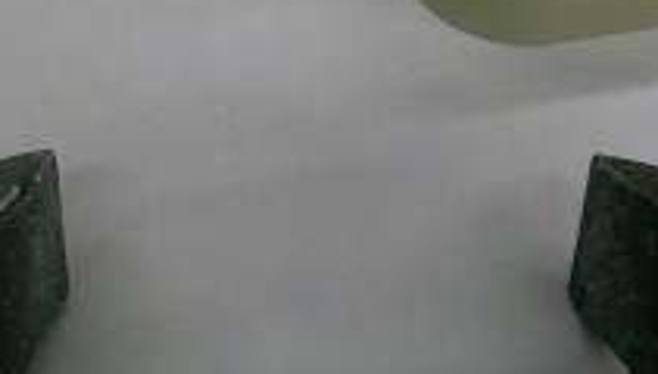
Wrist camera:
Input: How far off is the surface at (x=416, y=210) from whoever took this picture? Use a full sentence.
Output: The surface at (x=416, y=210) lies at roughly 4.3 in from the camera.
Input: Let me know whether the surface at (x=60, y=316) is farther from the camera than 7.6 in.
Output: No
Input: is the surface at (x=643, y=363) nearer to camera compared to the surface at (x=275, y=151)
Output: Yes
Input: How far is the surface at (x=562, y=126) from me, looking through this camera? Use a full sentence.
Output: Looking through the camera, the surface at (x=562, y=126) is about 4.7 in away.
